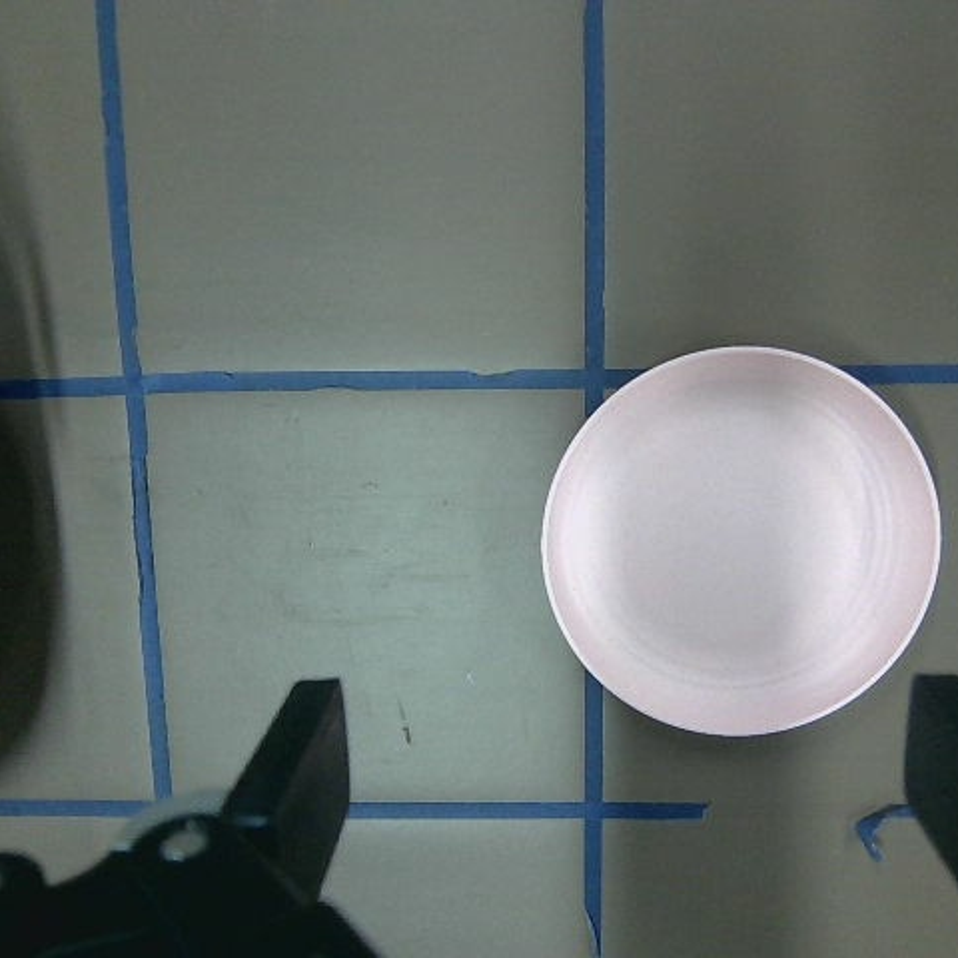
How far is the plate from me, looking through this camera? No need to be exact. -> 48 cm
Could you tell me the width of the plate? No need to be exact. -> 19 cm
